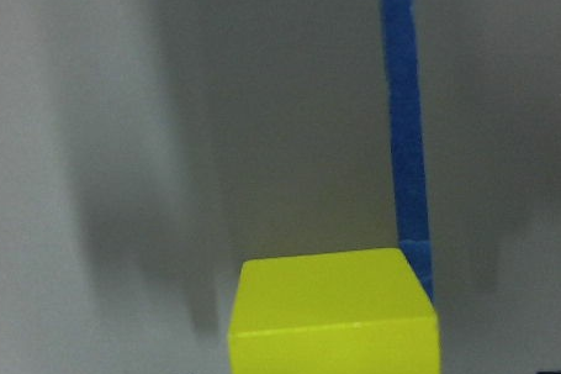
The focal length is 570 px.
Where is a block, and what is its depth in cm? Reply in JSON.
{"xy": [334, 349], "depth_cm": 13.5}
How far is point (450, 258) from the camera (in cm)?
18.4
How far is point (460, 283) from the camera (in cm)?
18.6
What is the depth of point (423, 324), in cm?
13.4
